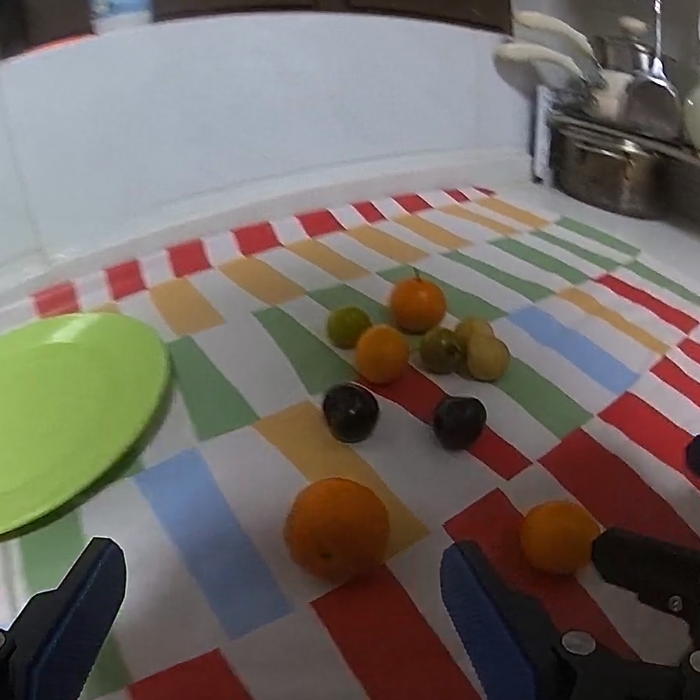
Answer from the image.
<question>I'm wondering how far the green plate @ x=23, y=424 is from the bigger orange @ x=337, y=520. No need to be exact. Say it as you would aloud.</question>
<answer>twenty-three centimetres</answer>
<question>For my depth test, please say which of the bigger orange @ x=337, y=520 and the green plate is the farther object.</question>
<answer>the green plate</answer>
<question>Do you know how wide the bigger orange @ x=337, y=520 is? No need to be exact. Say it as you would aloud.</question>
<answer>four centimetres</answer>
